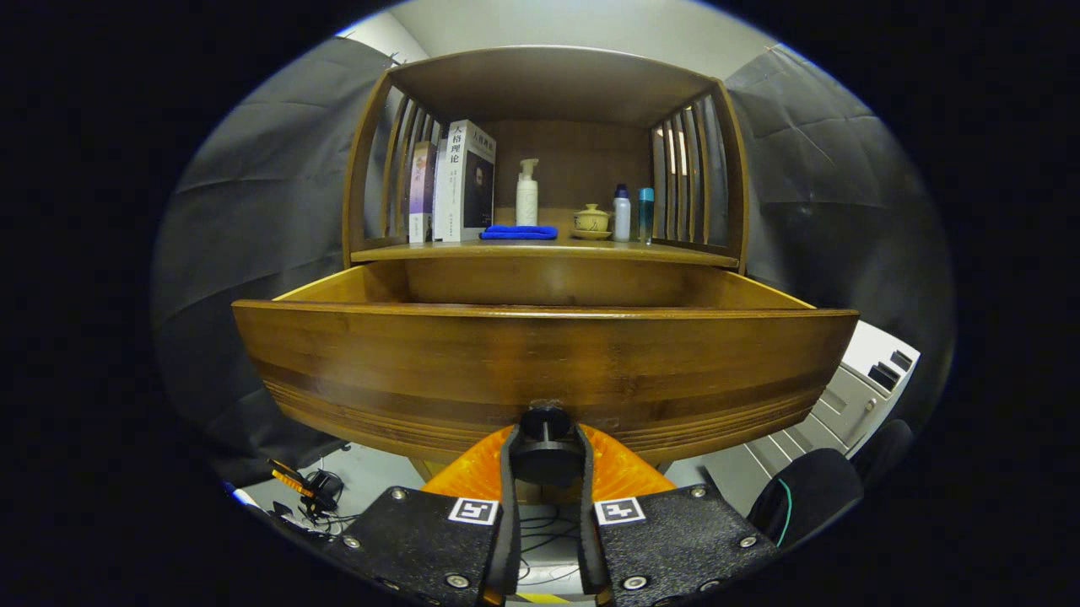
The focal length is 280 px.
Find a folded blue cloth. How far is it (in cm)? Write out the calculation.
Location: (520, 233)
Endpoints: (483, 232), (558, 232)
Size in the image = 558 − 483 = 75 px
Physical size ≈ 13.9 cm
Depth = focal length × physical size ÷ size in the image = 280 × 13.9 ÷ 75 = 51.9 cm
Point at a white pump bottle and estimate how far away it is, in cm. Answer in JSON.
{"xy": [527, 193], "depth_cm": 49.6}
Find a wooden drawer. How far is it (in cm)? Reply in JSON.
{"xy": [544, 363], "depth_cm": 14.2}
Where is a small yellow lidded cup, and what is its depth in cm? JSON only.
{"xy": [591, 220], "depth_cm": 50.0}
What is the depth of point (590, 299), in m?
0.439
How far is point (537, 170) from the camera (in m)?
0.569
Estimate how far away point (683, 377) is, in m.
0.146
